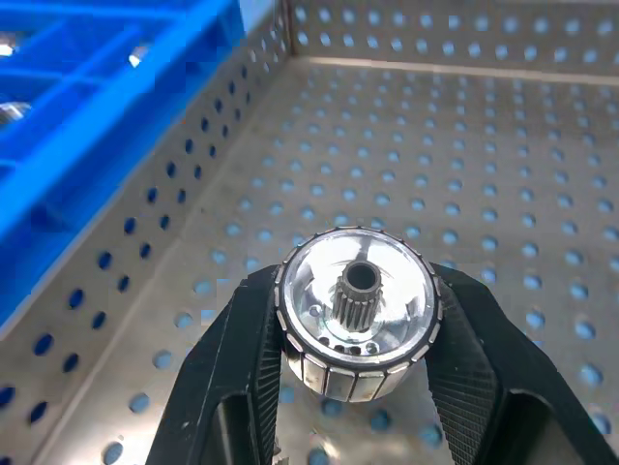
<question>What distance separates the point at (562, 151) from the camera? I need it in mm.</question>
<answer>202 mm</answer>
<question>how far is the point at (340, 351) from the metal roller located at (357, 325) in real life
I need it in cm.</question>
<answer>0.6 cm</answer>
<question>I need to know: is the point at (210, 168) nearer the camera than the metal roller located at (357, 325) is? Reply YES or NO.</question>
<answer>NO</answer>
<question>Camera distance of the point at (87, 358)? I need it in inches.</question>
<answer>5.6 in</answer>
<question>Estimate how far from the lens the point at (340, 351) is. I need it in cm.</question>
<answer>7.8 cm</answer>
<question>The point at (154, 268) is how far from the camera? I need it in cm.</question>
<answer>17.1 cm</answer>
